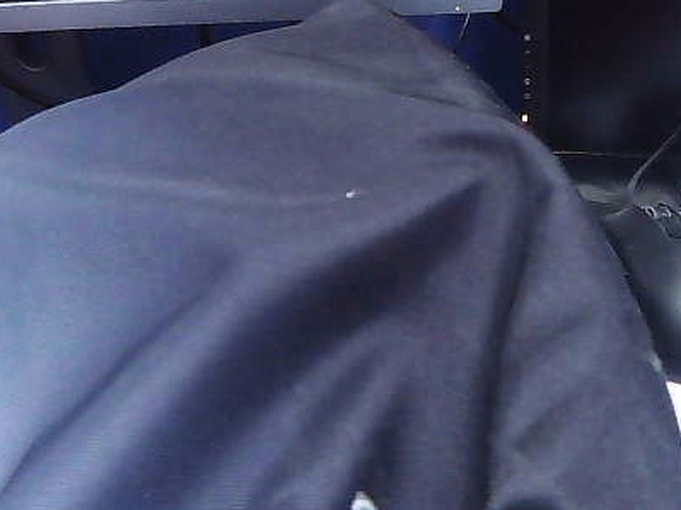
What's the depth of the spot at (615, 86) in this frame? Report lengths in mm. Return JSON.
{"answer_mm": 411}

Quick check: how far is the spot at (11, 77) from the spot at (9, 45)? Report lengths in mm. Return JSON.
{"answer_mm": 29}

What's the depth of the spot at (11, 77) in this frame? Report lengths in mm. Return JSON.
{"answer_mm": 551}

